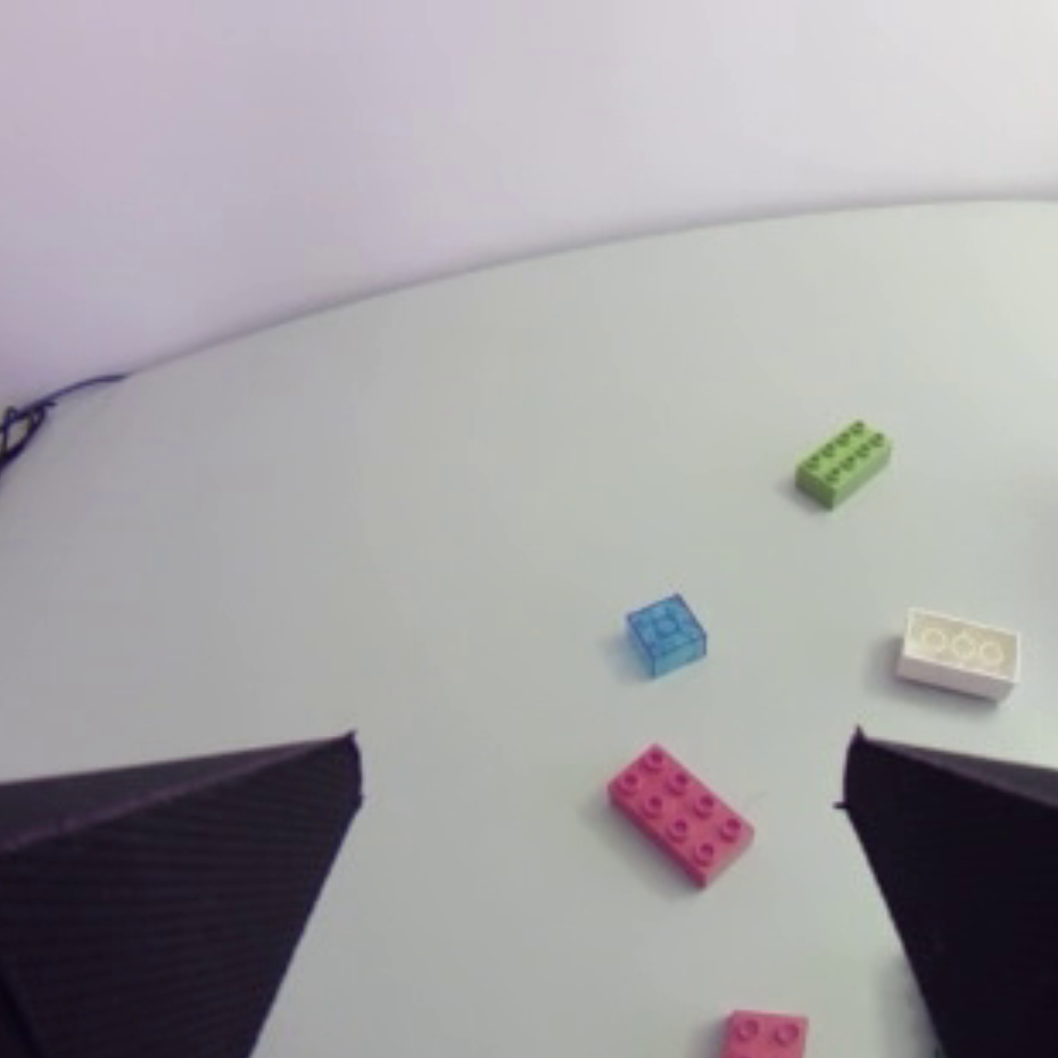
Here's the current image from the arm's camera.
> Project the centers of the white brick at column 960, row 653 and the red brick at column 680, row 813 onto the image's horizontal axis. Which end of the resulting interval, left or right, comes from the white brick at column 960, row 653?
Right
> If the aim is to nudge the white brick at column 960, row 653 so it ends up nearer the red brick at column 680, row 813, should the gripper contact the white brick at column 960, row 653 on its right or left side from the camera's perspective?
Right
